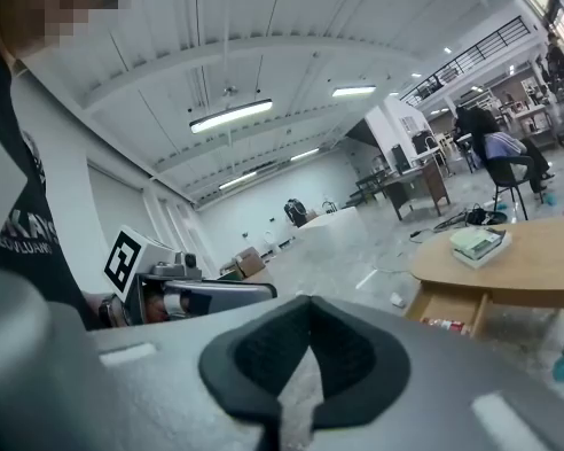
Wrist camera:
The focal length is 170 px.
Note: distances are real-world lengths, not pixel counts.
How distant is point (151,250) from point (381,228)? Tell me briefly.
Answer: That's roughly 324cm.
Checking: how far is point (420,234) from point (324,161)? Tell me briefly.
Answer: Roughly 387cm.
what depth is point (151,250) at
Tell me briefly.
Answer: Point (151,250) sits about 18cm away.
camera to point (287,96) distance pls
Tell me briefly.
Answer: Its depth is about 267cm.
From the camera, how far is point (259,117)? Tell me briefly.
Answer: Depth: 302cm.
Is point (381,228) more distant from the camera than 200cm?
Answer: yes
